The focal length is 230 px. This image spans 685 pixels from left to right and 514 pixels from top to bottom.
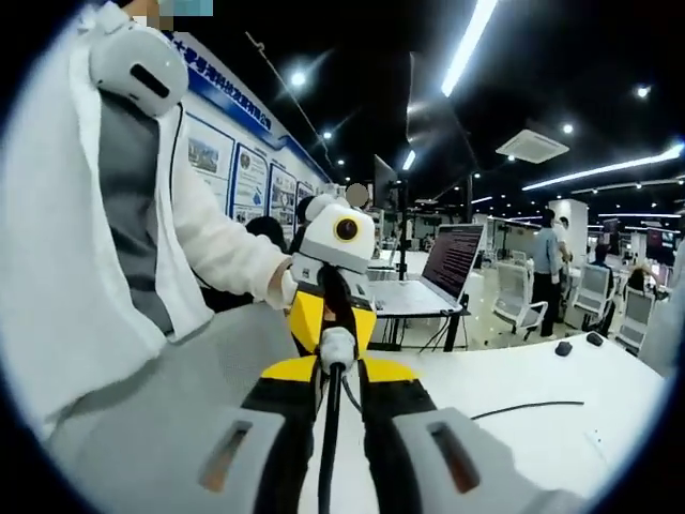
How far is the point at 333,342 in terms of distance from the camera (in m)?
0.128

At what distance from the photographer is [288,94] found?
2.452 meters

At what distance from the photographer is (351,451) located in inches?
10.59

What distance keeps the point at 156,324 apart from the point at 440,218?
16.891 ft

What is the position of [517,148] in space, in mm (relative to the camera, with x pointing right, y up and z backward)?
(2592, 1632, -2295)

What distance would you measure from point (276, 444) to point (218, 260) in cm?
33.1

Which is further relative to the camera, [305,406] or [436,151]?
[436,151]

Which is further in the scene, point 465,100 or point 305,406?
point 465,100

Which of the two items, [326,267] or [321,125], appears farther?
[321,125]

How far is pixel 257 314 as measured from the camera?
1.129ft

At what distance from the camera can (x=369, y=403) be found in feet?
0.239

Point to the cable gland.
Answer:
(335, 348)

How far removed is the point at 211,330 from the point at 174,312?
6.4 centimetres

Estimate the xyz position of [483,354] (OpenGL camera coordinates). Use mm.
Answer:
(432, -298, -550)

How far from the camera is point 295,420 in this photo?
61 mm

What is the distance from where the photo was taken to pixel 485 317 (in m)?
2.584

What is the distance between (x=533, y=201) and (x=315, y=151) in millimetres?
5850

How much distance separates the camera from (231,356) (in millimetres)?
262
